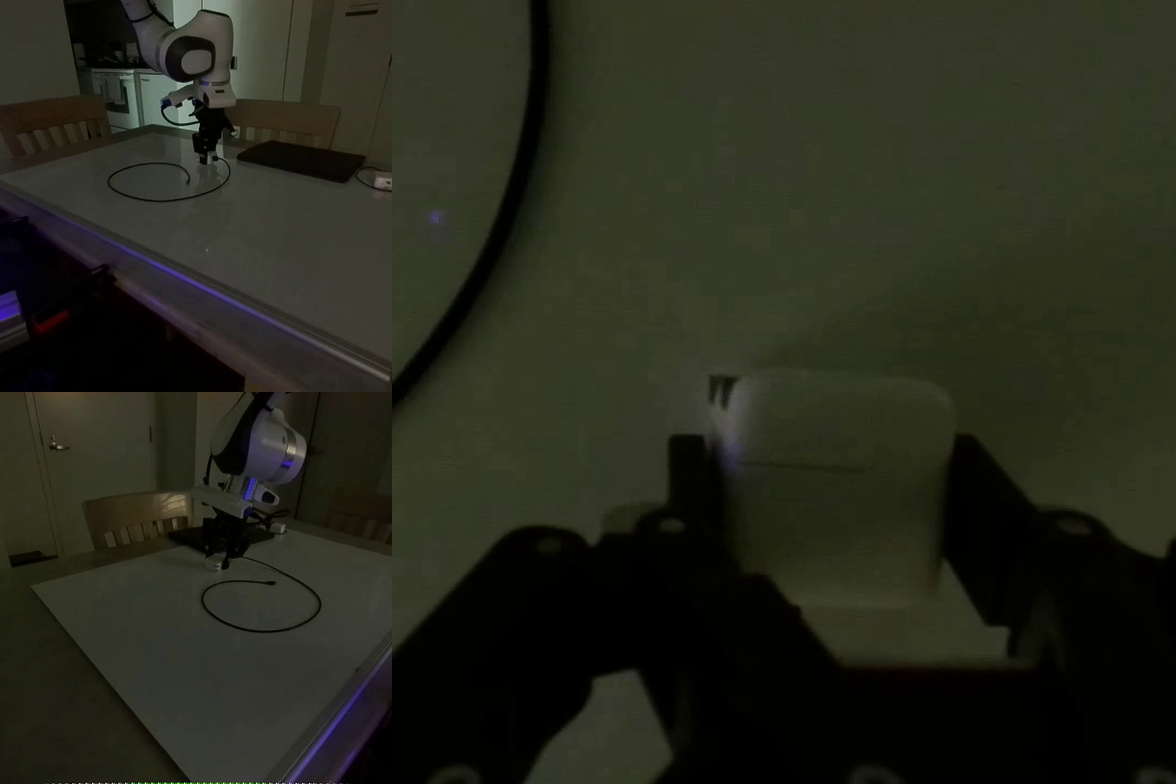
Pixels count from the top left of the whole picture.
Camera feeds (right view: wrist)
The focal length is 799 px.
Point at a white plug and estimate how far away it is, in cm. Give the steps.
Pixel: (840, 425)
Edges: (831, 373), (831, 608)
Apparent size = 608 - 373 = 235 px
Actual size ~ 4.4 cm
Depth = focal length * actual size / apparent size = 799 * 4.4 / 235 = 15.0 cm
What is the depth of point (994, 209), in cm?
18.5
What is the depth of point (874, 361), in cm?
18.8
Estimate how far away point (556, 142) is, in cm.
16.6
